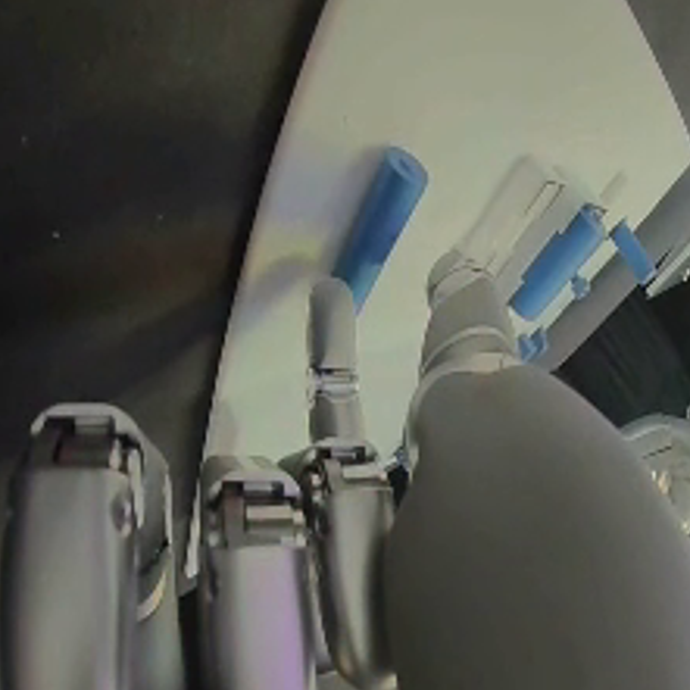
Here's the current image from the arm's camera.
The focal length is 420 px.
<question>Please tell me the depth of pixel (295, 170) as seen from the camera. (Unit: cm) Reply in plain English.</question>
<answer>Pixel (295, 170) sits about 10.9 cm away.</answer>
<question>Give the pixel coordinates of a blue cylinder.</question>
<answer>(379, 226)</answer>
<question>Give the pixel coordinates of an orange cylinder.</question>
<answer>I don't see an orange cylinder.</answer>
